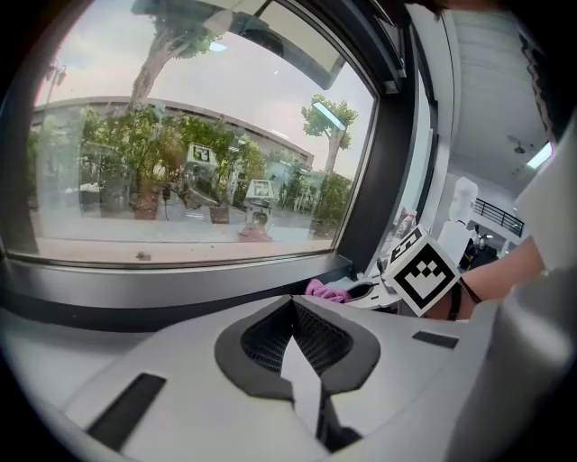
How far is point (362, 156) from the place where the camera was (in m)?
0.363

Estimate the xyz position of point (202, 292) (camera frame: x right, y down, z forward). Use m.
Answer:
(-0.120, 0.087, 0.161)

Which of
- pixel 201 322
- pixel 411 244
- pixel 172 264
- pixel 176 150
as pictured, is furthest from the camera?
pixel 172 264

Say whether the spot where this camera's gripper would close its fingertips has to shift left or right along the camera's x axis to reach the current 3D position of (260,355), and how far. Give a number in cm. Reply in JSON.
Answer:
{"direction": "left", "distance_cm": 2.5}

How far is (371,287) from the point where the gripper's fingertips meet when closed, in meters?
0.139

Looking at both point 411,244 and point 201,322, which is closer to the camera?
point 201,322

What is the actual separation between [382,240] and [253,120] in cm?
43.3

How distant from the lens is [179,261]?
0.643ft

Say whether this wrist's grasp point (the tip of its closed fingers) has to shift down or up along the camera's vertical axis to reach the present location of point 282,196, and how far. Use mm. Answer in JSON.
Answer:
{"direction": "up", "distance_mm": 126}

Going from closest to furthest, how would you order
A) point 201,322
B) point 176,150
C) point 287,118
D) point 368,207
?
point 201,322 < point 176,150 < point 287,118 < point 368,207

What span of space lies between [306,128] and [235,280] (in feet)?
1.094

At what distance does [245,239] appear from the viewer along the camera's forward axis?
0.270 m

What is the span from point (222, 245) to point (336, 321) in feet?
0.783

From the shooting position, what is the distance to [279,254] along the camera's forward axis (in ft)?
1.066

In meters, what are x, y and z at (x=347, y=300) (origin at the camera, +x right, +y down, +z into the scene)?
(0.087, 0.106, 0.183)

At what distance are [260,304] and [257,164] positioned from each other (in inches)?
9.09

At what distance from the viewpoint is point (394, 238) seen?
0.580m

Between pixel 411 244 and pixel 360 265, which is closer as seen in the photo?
pixel 411 244

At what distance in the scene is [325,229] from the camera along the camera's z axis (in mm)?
399

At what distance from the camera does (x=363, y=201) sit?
37.6 centimetres

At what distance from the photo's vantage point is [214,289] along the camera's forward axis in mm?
175

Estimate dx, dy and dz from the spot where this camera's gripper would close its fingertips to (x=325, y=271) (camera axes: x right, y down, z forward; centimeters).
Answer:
(7.7, 4.4, 20.2)

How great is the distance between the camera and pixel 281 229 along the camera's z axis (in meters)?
0.313

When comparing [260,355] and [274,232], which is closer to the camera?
[260,355]

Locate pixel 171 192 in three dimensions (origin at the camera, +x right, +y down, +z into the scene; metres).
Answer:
(-0.185, -0.060, 0.172)

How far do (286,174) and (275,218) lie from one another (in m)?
0.097

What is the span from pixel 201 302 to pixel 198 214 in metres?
0.141
